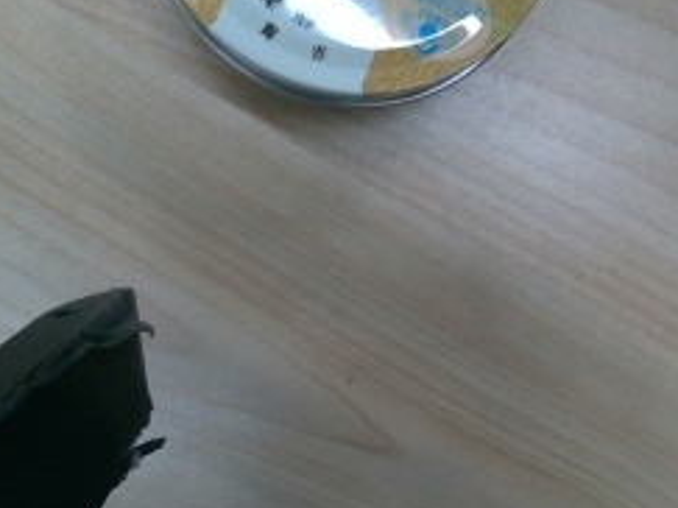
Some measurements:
tin (x, y) - (352, 4)
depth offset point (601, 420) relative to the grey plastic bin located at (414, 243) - no grey plastic bin visible
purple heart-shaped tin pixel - not visible
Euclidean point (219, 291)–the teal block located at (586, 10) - not found
